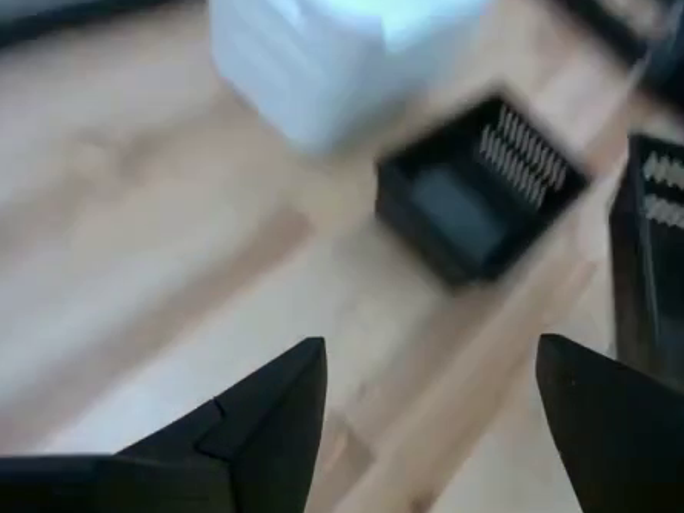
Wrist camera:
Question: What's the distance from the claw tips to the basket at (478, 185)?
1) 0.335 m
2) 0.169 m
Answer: 1

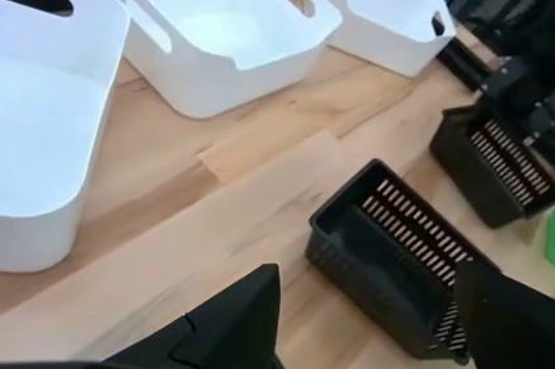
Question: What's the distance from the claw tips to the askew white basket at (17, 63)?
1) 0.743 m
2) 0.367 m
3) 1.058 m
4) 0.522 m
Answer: 2

